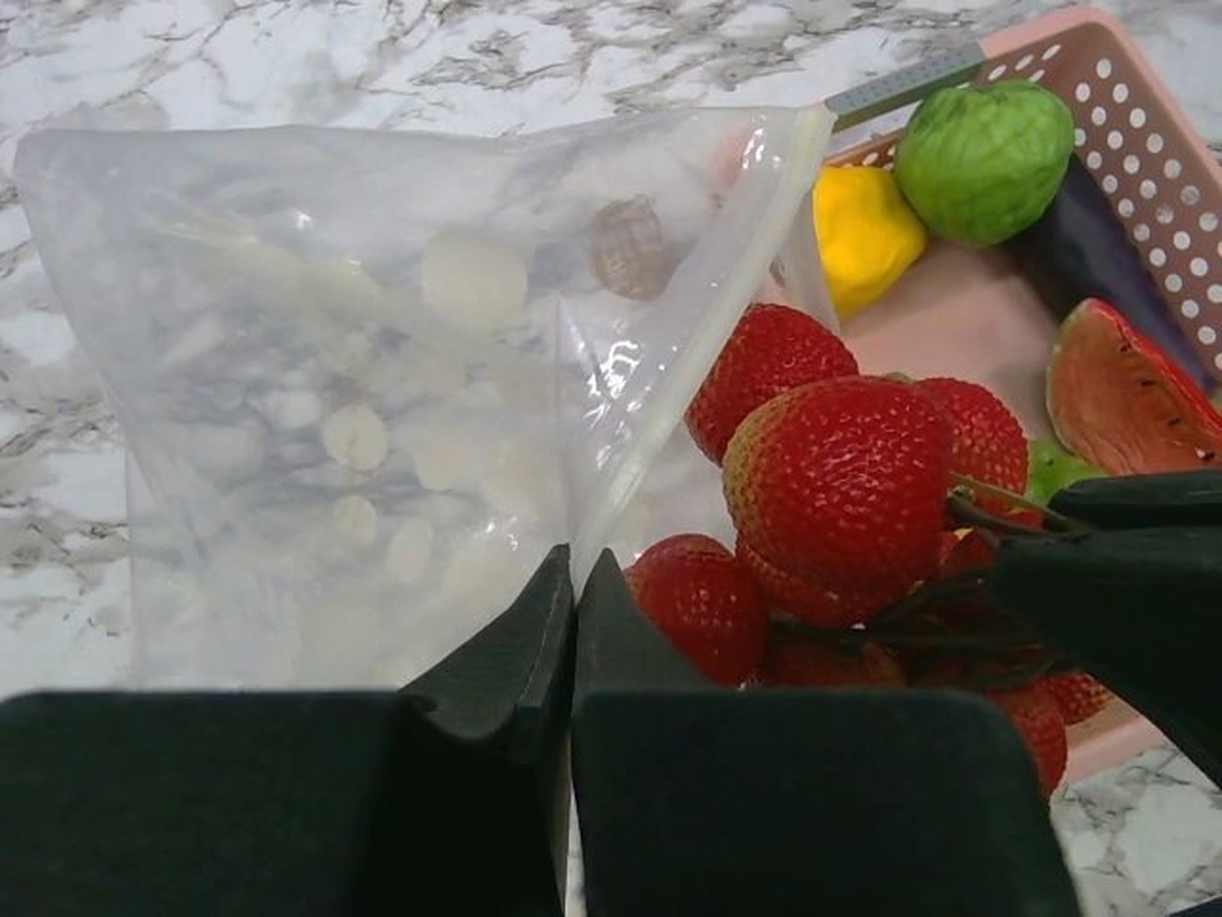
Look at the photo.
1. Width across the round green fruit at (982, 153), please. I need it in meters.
0.071
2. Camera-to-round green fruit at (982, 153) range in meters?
0.316
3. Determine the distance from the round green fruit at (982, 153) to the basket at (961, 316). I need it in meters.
0.106
